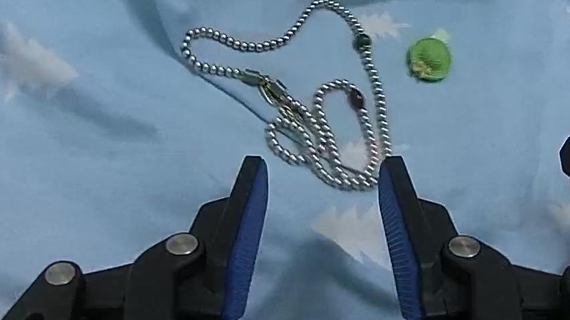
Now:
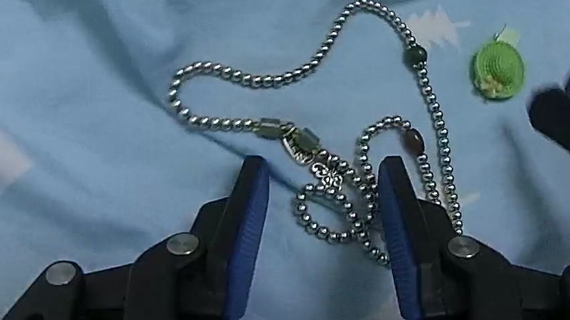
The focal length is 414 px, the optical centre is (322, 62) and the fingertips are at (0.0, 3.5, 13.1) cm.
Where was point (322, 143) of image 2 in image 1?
[288, 92]
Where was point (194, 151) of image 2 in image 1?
[197, 87]
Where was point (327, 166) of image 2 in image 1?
[291, 108]
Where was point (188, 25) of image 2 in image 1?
[198, 1]
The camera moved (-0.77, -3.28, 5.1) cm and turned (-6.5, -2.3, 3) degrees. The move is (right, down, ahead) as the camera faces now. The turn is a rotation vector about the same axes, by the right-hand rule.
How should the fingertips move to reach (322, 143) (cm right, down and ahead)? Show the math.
Match in image 1: (288, 92)
Lens distortion: small
With the camera's turn undone = (288, 92) rotated by (6.5, 2.3, -3) degrees = (305, 46)
Shift in y = 46 - 143 = -97 px
Pixels from centre = 46 - 62 = -16 px
Depth = (focal length * move down - pixels from centre * move ahead) / shift = (414 * (-3.28) - (-16) * 5.1) / (-97) = (-1357.92 - (-81.6)) / (-97) = -1276.32 / (-97) = 13.2 cm
Right of the camera = (x - centre x) * depth / focal length = (322 - 322) * 13.2 / 414 = 0.0 cm
Down from the camera = (y - centre y) * depth / focal length = (143 - 62) * 13.2 / 414 = 2.6 cm
Offset = (right, down, depth) - fingertips = (0.0, 2.6, 13.2) - (0.0, 3.5, 13.1) = (0.0, -0.9, 0.1) cm
Is that point where the fingertips would close? yes
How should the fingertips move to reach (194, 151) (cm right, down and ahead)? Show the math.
Match in image 1: (197, 87)
Lens distortion: small
With the camera's turn undone = (197, 87) rotated by (6.5, 2.3, -3) degrees = (215, 46)
Shift in y = 46 - 151 = -105 px
Pixels from centre = 46 - 62 = -16 px
Depth = (focal length * move down - pixels from centre * move ahead) / shift = (414 * (-3.28) - (-16) * 5.1) / (-105) = (-1357.92 - (-81.6)) / (-105) = -1276.32 / (-105) = 12.2 cm
Right of the camera: about -4.0 cm
Down from the camera: about 2.8 cm
Offset = (right, down, depth) - fingertips = (-4.0, 2.8, 12.2) - (0.0, 3.5, 13.1) = (-4.0, -0.7, -0.9) cm
Is that point where the fingertips would close? maybe
